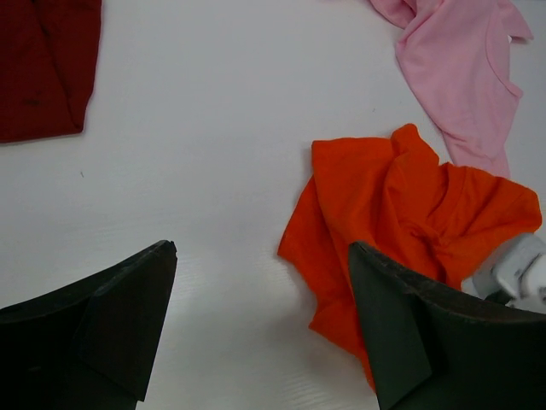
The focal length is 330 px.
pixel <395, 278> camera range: 98 millimetres
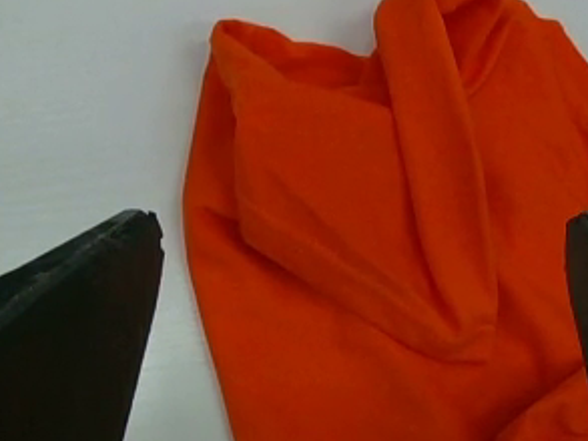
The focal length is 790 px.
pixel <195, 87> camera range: 394 millimetres
